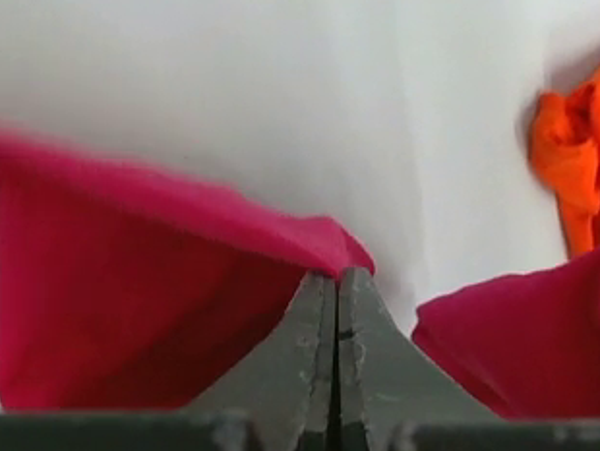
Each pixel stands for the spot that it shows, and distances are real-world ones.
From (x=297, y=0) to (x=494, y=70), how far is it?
0.15 m

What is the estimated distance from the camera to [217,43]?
1.003ft

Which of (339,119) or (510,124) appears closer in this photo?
(339,119)

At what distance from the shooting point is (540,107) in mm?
458

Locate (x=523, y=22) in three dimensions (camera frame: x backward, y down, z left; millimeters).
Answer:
(-445, -123, -135)

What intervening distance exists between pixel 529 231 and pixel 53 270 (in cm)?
33.0

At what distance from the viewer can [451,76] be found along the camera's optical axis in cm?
40.5

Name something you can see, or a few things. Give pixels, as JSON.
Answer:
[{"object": "cloth", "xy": [126, 277]}]

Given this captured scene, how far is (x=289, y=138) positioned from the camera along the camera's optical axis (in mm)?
335

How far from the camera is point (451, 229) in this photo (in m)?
0.42

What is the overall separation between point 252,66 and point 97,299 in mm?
140

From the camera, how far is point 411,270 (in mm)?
398

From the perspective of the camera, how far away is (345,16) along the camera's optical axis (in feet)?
1.15

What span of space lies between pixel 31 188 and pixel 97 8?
0.274 ft

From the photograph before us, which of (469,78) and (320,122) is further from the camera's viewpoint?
(469,78)

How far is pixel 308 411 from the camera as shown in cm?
8.2

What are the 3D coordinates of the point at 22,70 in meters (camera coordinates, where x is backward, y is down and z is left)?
(-0.258, -0.052, 0.093)

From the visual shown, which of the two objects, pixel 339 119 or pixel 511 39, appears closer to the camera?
pixel 339 119
